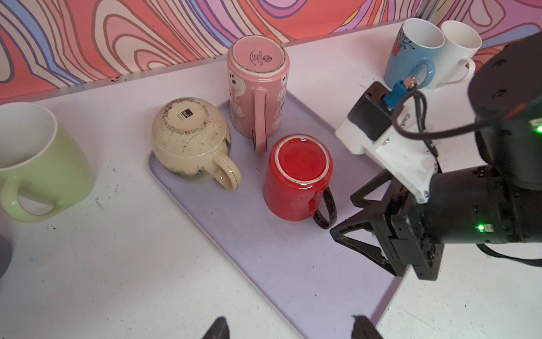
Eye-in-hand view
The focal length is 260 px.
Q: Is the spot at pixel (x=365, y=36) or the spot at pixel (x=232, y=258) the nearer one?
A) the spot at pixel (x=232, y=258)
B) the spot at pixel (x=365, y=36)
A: A
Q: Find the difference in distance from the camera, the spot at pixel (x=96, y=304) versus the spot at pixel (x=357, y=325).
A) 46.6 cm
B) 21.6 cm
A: B
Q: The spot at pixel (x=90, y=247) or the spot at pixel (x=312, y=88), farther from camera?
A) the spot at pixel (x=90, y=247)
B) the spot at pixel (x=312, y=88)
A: B
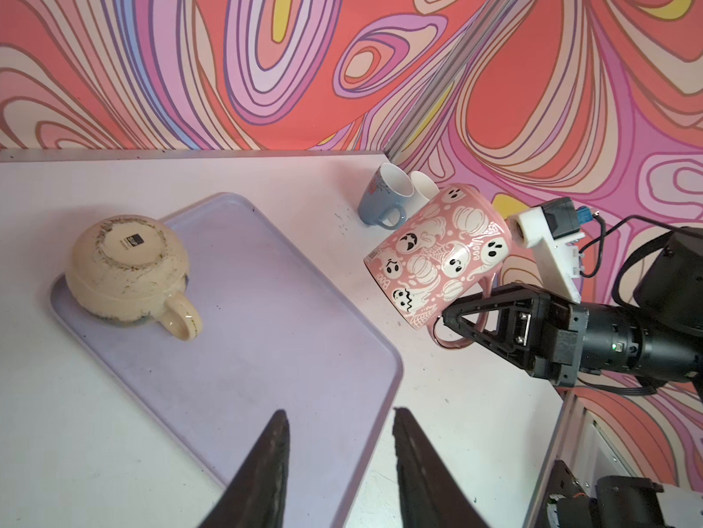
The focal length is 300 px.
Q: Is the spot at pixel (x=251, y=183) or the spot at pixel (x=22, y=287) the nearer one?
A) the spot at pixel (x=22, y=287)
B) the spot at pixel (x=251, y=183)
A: A
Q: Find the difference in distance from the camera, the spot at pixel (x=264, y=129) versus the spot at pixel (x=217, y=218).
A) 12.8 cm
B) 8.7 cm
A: A
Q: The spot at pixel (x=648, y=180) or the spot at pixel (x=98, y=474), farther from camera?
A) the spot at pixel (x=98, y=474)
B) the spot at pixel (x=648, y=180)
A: B
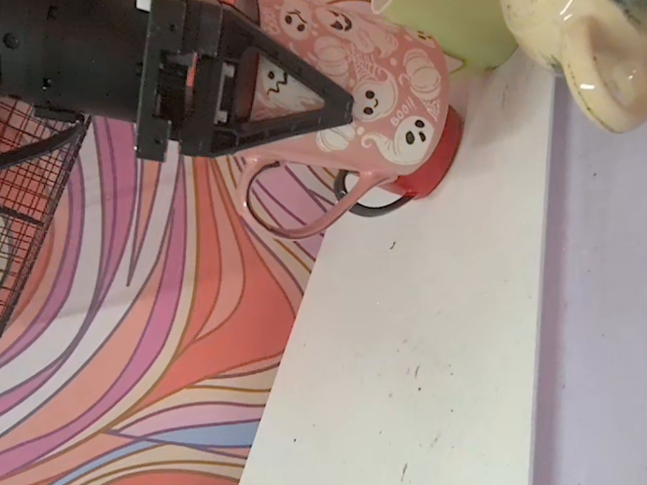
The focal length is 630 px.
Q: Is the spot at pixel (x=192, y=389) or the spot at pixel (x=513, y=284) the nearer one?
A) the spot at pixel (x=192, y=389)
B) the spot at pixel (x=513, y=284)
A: B
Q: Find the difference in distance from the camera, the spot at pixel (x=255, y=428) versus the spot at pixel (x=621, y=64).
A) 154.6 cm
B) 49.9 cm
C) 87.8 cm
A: B
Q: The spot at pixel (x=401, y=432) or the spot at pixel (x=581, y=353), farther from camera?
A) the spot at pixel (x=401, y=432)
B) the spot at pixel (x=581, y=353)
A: A
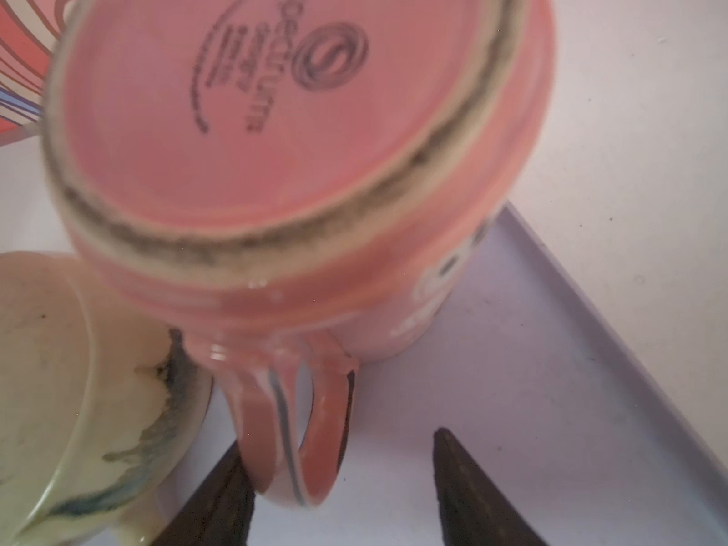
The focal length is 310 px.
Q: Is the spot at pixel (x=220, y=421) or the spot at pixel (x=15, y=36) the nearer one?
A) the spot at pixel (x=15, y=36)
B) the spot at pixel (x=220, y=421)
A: B
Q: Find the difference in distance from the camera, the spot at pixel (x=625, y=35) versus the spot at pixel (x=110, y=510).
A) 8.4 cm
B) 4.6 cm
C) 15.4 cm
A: A
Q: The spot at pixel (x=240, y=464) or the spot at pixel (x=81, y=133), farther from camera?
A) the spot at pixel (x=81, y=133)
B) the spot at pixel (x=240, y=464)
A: B
